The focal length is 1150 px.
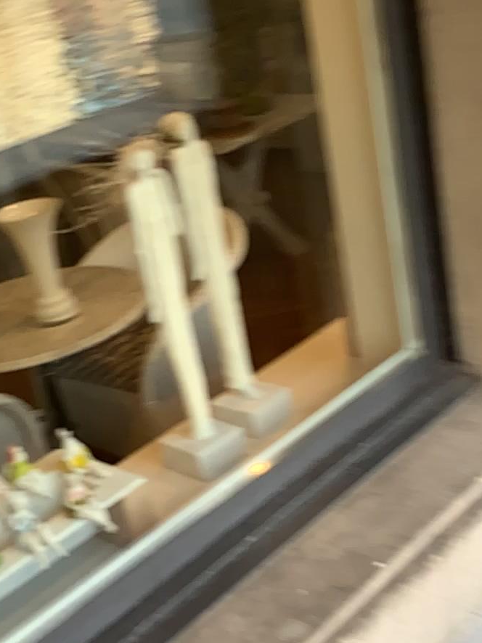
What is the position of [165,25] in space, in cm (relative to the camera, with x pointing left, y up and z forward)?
(30, 115, 446)

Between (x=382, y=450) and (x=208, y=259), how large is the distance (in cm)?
41

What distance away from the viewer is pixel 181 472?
1.86 meters

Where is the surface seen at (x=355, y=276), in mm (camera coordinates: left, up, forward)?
(-198, 79, 2001)

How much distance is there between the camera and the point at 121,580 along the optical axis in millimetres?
1443

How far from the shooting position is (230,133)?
445 cm

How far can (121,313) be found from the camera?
10.00 feet

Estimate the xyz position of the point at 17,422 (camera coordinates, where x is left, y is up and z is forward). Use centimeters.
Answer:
(55, -25, 284)

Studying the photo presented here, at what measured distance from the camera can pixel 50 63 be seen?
4.53m

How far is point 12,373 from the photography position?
2914 millimetres

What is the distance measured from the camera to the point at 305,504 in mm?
1603

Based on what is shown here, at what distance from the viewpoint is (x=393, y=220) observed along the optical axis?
6.04 ft

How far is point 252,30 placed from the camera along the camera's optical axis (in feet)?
14.4
